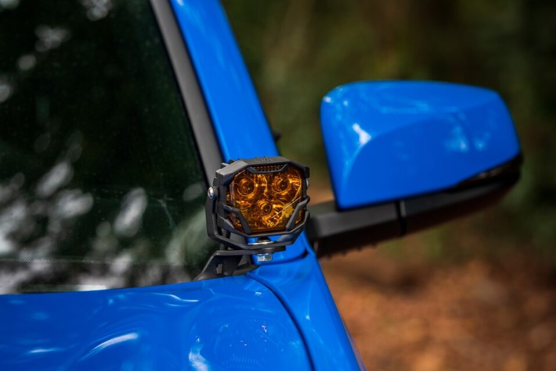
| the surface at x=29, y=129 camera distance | 100cm |
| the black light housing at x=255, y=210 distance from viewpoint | 88cm |
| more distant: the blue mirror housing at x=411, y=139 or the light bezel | The blue mirror housing |
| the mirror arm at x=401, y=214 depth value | 117cm |
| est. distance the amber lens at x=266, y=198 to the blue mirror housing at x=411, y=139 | 29cm |
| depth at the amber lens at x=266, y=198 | 88cm |
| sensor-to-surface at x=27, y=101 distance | 102cm |
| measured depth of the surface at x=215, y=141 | 103cm |
